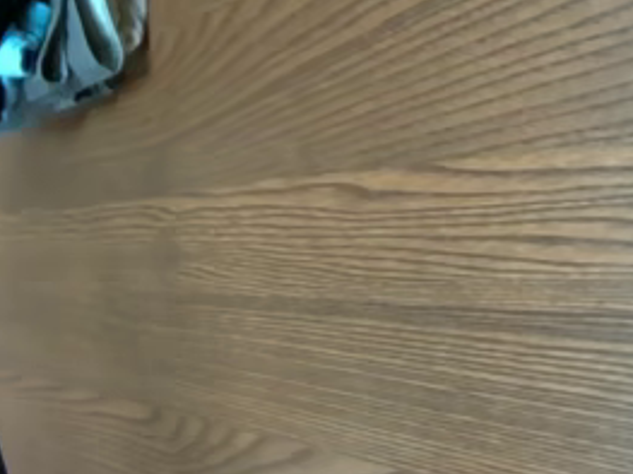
Question: Pixel <472, 80> and pixel <71, 205>: which of them is farther from the lens? Tell me briefly.
Answer: Farther: pixel <71, 205>

Question: Give an estimate of the distance between pixel <407, 321> and pixel <472, 80>. Tell me briefly.
Answer: That's roughly 13.2 cm.

Question: what is distance of pixel <347, 386> to the camera
Tell me briefly.
Answer: The camera is 45.8 cm from pixel <347, 386>.

